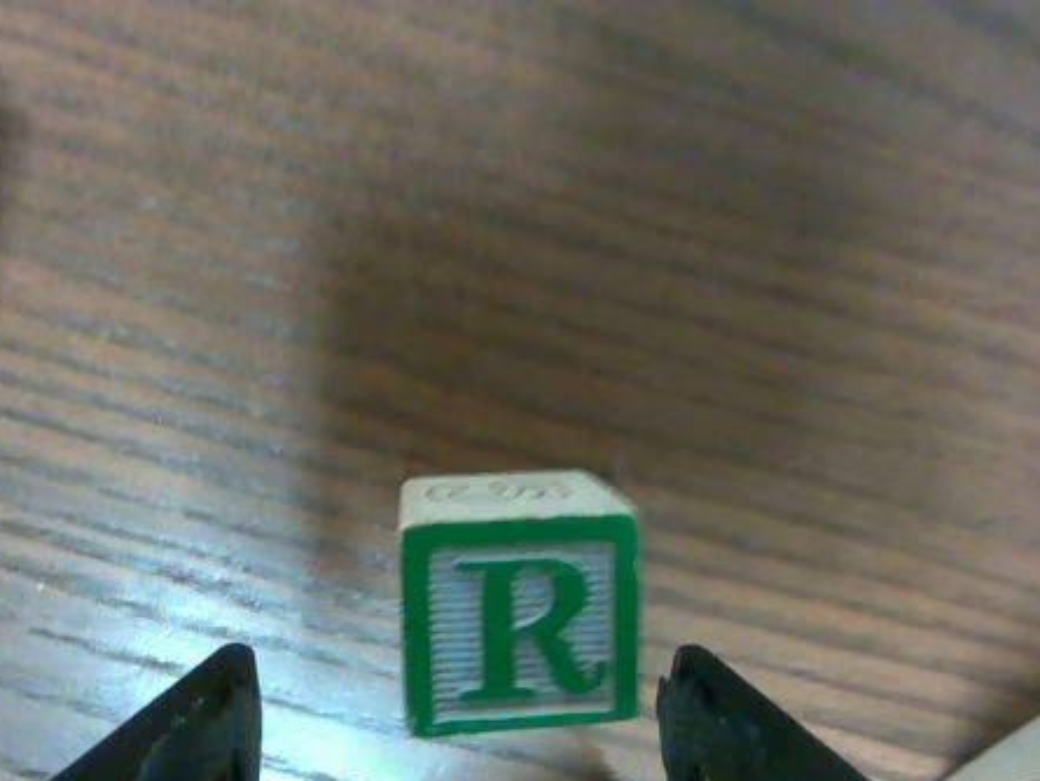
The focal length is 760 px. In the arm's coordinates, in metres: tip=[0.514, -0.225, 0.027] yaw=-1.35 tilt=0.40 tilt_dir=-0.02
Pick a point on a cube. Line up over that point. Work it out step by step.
Cube: pixel (515, 538)
Spot straight below the gripper: (449, 690)
Error right in the picture: about 0.008 m
Error up in the picture: about 0.020 m
Picture right, in the arm's axes = (cos(yaw), sin(yaw)) = (cos(-1.35), sin(-1.35)) = (0.219, -0.976)
Picture up, in the arm's axes = (-sin(yaw), cos(yaw)) = (0.976, 0.219)
Move = error right * picture right + error up * picture up = 0.008 * (0.219, -0.976) + 0.020 * (0.976, 0.219) = (0.021, -0.003) m
Goal = tip + move = (0.514, -0.225) + (0.021, -0.003) = (0.535, -0.228) m
Distance to move = sqrt(0.021^2 + (-0.003)^2) = 0.021 m
Lined up before the move (within 0.02 m)? 0.021 >= 0.02, so no
